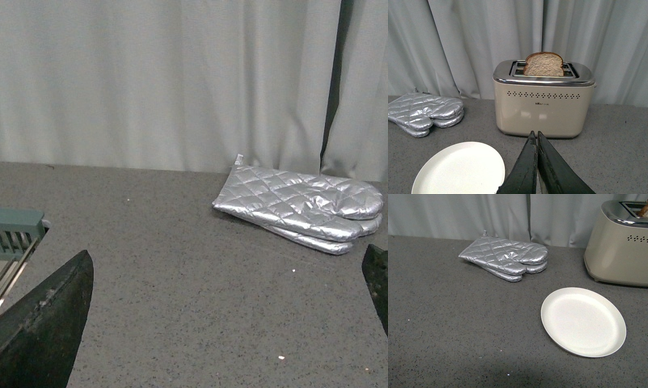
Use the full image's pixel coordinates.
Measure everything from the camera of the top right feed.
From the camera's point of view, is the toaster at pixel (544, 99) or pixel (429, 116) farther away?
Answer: pixel (429, 116)
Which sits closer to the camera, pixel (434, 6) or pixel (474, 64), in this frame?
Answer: pixel (434, 6)
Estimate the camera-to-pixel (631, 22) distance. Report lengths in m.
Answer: 0.490
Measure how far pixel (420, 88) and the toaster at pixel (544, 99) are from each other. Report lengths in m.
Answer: 0.532
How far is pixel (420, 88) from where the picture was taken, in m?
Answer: 0.651
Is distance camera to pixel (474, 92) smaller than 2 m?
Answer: yes
